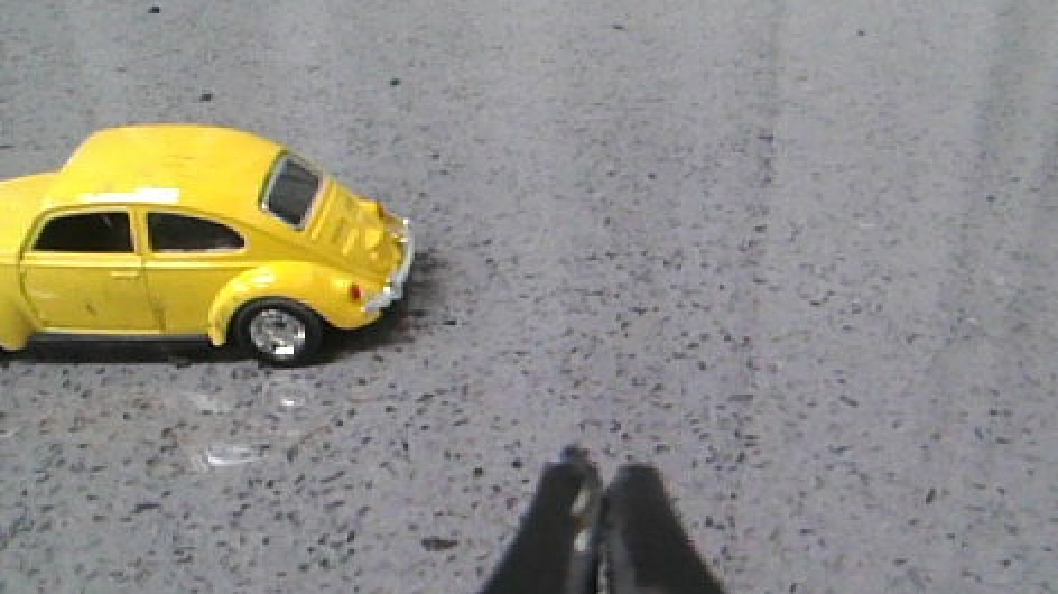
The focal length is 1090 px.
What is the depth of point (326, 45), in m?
0.396
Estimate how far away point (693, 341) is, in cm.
24.5
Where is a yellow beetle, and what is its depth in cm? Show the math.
Position in the image: (171, 231)
Opposite edges: (148, 336), (150, 125)
Size in pixels = sqrt((150 - 148)^2 + (336 - 125)^2) = 211 px
Actual size: about 4.7 cm
Distance = focal length * actual size / size in pixels = 1090 * 4.7 / 211 = 24.3 cm
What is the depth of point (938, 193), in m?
0.303
